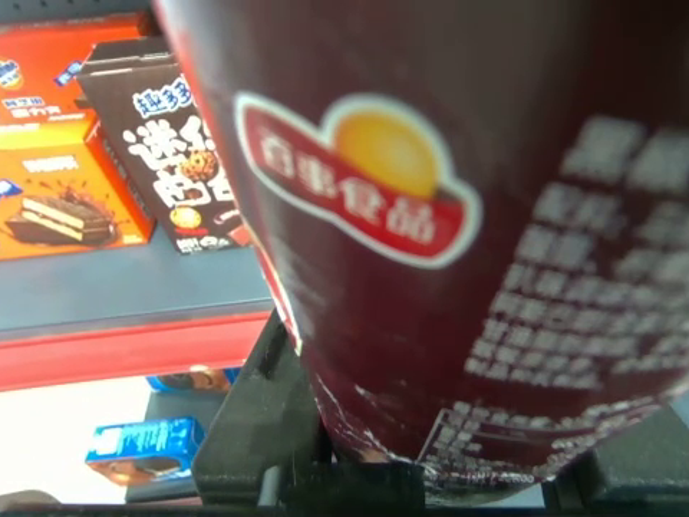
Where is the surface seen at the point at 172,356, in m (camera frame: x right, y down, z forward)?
(-0.123, 0.070, 0.352)

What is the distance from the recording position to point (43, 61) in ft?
1.473

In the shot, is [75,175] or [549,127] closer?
[549,127]

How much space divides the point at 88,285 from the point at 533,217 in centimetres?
39.5

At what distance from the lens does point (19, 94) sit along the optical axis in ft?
1.542

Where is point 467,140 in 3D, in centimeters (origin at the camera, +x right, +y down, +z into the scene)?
(0.8, -0.7, 2.9)

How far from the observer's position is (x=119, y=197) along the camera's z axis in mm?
351

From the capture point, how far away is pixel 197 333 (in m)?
0.343

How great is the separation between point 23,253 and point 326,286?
0.427 m

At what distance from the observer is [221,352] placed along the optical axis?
351 millimetres

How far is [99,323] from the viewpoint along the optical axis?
0.347 m

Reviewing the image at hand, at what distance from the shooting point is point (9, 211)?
362mm

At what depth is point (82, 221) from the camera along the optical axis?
36.8cm

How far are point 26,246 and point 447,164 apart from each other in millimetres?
436

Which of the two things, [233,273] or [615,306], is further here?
[233,273]

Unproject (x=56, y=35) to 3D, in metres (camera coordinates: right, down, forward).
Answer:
(-0.248, -0.193, 0.435)

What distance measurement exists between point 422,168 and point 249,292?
1.069 feet

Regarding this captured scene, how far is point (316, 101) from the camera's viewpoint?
3.1cm

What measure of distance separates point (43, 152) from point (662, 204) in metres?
0.370

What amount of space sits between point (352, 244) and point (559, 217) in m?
0.016

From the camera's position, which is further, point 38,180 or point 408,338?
point 38,180
